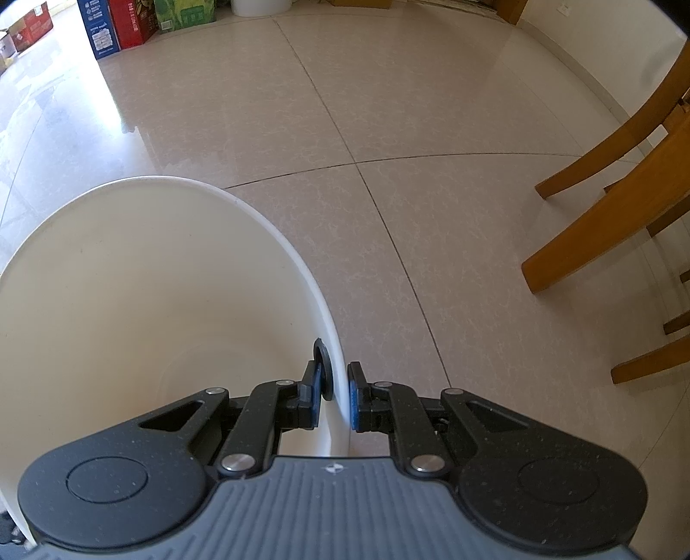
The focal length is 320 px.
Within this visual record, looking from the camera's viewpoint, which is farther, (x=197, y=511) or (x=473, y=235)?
(x=473, y=235)

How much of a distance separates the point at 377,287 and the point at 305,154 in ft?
0.893

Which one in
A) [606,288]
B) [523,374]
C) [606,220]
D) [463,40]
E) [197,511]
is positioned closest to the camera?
[197,511]

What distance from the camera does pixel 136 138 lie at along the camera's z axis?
0.490 metres

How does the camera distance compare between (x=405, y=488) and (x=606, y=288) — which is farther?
(x=606, y=288)

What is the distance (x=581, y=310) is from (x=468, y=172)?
37.5 centimetres

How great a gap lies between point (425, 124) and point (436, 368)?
508mm

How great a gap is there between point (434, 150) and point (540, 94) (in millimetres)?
704

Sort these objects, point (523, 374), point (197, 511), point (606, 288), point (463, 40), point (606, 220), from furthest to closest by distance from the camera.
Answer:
point (463, 40), point (606, 288), point (523, 374), point (606, 220), point (197, 511)

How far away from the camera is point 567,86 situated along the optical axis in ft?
3.049

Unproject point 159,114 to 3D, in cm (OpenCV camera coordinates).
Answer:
(-39.2, -39.0, 51.5)

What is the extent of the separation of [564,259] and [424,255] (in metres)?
0.246

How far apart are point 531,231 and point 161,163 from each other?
0.732 m

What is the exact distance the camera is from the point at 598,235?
368mm

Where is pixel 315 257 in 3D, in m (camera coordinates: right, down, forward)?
(-0.043, -0.061, 0.476)

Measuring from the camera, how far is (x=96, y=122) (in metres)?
0.493

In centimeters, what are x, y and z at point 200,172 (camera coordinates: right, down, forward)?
(-24.7, -21.8, 48.5)

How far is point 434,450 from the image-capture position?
6.1cm

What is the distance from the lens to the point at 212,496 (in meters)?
0.047

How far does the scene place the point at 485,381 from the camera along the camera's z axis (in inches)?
17.96

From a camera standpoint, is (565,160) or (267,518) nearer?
(267,518)

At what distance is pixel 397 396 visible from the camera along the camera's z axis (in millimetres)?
91

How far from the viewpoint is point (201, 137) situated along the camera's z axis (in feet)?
1.668
